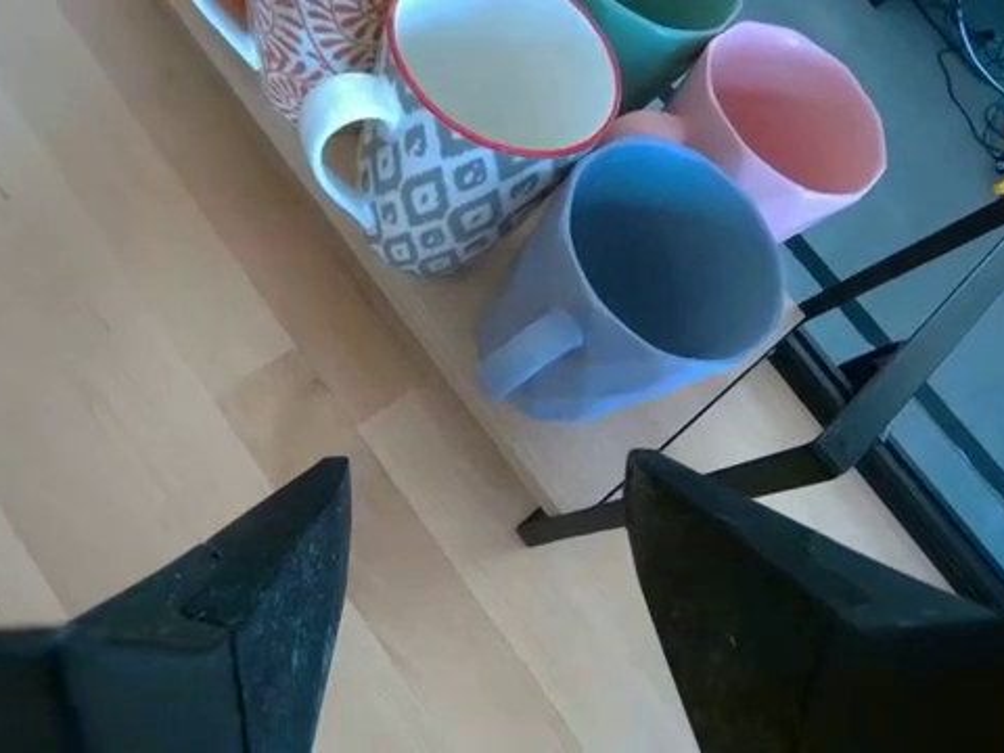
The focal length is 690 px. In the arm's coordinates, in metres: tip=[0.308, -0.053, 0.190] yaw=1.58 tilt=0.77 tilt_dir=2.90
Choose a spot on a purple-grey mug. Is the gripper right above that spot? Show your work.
Purple-grey mug: at (655, 275)
Going straight down, the gripper lands at: (340, 596)
Error right in the picture ≈ 0.111 m
Error up in the picture ≈ 0.120 m
Picture right, in the arm's axes = (cos(yaw), sin(yaw)) = (cos(1.58), sin(1.58)) = (-0.009, 1.000)
Picture up, in the arm's axes = (-sin(yaw), cos(yaw)) = (-1.000, -0.009)
Move = error right × picture right + error up × picture up = 0.111 × (-0.009, 1.000) + 0.120 × (-1.000, -0.009) = (-0.121, 0.110) m
New position = tip + move = (0.308, -0.053) + (-0.121, 0.110) = (0.187, 0.057) m
Distance to move = √((-0.121)² + 0.110²) = 0.164 m
Lined up (within 0.02 m)? 0.164 ≥ 0.02, so no
